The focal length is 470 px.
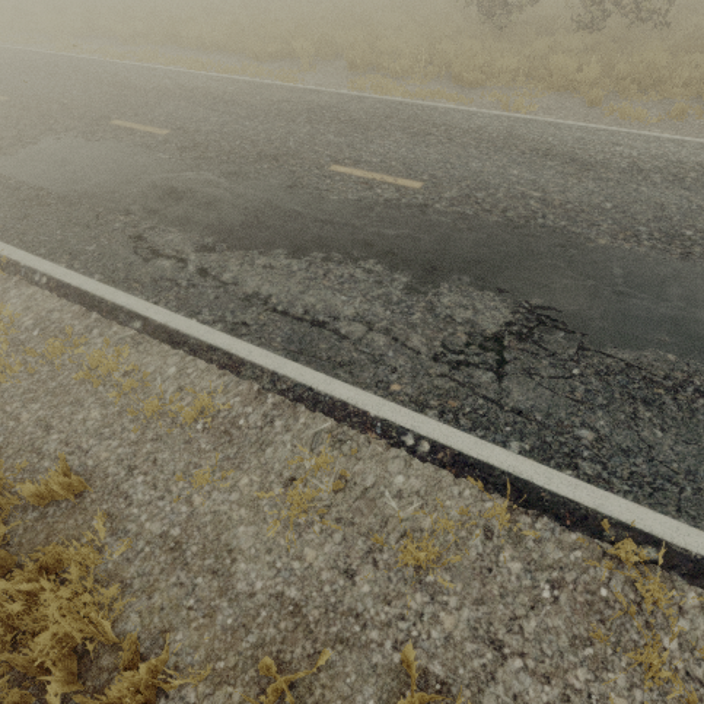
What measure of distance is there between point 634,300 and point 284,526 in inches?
156

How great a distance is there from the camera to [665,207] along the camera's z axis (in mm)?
5842

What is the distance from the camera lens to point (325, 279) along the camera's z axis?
5194 mm

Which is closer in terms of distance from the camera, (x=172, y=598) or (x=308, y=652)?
(x=308, y=652)

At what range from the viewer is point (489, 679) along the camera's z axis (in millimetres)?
2768

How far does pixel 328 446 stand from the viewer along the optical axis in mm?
3901

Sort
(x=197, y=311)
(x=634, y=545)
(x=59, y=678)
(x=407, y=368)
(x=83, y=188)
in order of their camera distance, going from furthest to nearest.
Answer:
(x=83, y=188) → (x=197, y=311) → (x=407, y=368) → (x=634, y=545) → (x=59, y=678)

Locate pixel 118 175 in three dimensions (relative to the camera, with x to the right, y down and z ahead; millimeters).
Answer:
(-3654, -2767, 7267)

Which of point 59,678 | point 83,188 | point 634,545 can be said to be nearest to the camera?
point 59,678

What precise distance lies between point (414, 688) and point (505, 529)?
1.22m

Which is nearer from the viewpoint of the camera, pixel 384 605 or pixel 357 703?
pixel 357 703

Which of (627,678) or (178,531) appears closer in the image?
(627,678)

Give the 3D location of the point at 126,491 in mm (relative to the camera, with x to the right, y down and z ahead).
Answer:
(-1795, 1107, 3731)

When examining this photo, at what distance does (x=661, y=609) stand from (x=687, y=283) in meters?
3.32

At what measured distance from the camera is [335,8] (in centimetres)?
1618

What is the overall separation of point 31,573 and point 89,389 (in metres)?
1.83

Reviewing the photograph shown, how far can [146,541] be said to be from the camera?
3.44 meters

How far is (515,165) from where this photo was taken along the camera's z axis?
689 centimetres

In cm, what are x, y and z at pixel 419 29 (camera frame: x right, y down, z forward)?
(191, -921, 1315)

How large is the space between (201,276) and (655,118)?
8.63 m

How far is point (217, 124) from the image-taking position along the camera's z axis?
8.61 meters

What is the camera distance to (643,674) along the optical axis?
2.75 m

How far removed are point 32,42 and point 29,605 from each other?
1935cm
